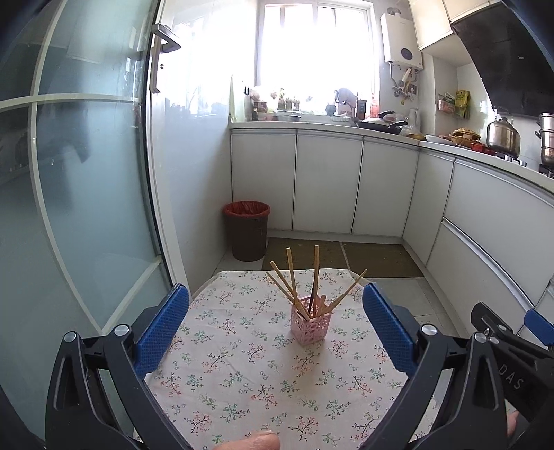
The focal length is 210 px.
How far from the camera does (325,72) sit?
4.884ft

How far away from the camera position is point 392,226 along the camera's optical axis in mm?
1338

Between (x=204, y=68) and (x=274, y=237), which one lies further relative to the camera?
(x=274, y=237)

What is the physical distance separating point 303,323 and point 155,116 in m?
0.553

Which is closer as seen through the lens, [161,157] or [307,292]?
[161,157]

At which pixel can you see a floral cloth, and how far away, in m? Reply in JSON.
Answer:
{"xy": [242, 363], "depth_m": 0.406}

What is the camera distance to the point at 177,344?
429 millimetres

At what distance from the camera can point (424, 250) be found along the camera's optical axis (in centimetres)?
105.0

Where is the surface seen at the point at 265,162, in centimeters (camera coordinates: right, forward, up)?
(-7.0, 125.1, 39.1)

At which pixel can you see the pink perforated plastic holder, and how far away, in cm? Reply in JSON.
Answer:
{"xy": [309, 324], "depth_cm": 42.7}

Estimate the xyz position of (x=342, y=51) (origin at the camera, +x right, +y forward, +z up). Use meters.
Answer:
(0.594, 1.380, 1.589)

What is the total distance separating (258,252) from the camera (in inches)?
49.12

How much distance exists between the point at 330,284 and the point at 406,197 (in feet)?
3.199

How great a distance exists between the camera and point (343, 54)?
139.1 cm

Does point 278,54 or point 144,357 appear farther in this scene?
point 278,54

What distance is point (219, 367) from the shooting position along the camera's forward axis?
0.391m

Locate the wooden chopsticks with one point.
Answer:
[291,280]

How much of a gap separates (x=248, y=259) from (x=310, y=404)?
97.2cm

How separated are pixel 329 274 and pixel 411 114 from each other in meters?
1.577

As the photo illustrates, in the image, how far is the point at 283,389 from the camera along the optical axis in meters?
0.348
